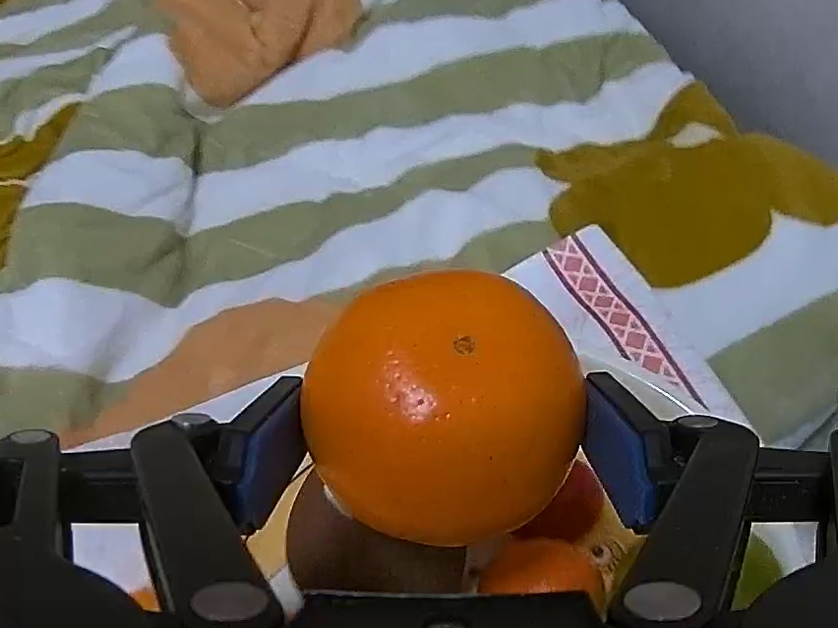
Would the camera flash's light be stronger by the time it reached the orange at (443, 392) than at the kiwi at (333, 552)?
Yes.
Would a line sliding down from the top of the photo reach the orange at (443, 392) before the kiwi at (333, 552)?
Yes.
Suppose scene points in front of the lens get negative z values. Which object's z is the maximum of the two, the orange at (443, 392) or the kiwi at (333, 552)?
The orange.
